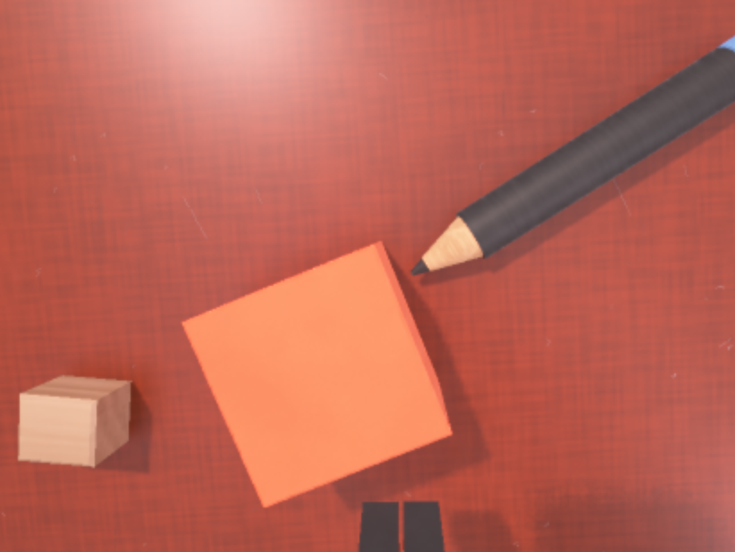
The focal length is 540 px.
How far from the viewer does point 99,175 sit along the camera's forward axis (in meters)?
0.204

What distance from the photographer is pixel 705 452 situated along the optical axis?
0.199m

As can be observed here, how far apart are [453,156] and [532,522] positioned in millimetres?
142

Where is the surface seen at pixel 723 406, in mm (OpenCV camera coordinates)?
(134, 49, 197)

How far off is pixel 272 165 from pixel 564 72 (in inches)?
4.33

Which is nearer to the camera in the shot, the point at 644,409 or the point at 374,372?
the point at 374,372

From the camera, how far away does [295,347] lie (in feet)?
0.485

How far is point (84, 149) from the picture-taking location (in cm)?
20.4

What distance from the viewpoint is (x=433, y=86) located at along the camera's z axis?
0.194 metres

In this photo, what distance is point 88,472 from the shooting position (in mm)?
214

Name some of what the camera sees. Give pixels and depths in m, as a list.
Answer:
- marker [610,147]: 0.174 m
- block [74,420]: 0.186 m
- cube [321,374]: 0.148 m

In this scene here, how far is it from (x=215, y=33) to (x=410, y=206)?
0.093 metres

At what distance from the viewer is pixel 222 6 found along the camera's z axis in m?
0.197

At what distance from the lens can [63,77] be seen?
202 millimetres

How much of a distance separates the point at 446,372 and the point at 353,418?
0.064 metres

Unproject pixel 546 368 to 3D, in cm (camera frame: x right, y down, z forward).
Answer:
(6.7, 3.5, 20.0)
